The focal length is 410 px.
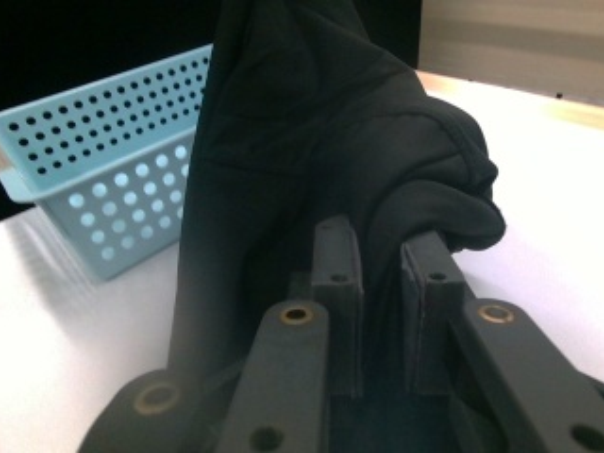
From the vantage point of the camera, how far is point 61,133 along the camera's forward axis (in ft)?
1.42

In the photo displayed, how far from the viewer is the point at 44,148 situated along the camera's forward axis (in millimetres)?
428

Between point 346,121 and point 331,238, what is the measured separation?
0.07 m

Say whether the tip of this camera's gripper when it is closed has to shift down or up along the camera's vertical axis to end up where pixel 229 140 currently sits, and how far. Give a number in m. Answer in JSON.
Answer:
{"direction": "up", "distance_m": 0.039}

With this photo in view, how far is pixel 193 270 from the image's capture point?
165 mm

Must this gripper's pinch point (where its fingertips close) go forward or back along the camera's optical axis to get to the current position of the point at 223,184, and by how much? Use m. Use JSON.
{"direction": "forward", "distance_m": 0.049}

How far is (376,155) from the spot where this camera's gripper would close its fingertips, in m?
0.03

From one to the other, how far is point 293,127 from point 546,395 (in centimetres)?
13.2

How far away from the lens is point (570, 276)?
245 mm

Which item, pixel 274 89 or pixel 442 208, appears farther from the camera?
pixel 274 89

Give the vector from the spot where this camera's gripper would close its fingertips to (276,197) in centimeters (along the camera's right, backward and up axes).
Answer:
(-2.7, -5.0, 1.8)

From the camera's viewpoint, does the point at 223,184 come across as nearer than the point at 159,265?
Yes

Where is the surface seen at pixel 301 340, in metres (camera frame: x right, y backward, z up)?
(0.000, -0.065, -0.018)

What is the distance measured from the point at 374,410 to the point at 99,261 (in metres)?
0.26

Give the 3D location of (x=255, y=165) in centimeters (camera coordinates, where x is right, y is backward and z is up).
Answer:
(-1.7, -16.0, 2.4)

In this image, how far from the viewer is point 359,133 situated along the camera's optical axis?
0.465 feet

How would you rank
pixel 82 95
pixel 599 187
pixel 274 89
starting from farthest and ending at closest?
pixel 82 95
pixel 599 187
pixel 274 89

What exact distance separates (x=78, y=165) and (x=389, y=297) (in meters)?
0.45

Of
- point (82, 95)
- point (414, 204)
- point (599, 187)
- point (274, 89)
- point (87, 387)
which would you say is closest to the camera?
point (414, 204)

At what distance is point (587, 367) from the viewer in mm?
200

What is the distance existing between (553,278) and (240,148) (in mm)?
212

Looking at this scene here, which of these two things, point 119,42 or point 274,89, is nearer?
point 274,89

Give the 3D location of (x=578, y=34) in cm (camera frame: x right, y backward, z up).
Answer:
(86.1, -120.4, 59.8)

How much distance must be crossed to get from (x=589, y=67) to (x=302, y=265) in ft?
4.96

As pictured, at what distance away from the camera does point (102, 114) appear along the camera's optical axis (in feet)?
1.47

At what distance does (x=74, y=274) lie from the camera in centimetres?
33.0

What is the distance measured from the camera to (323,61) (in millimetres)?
160
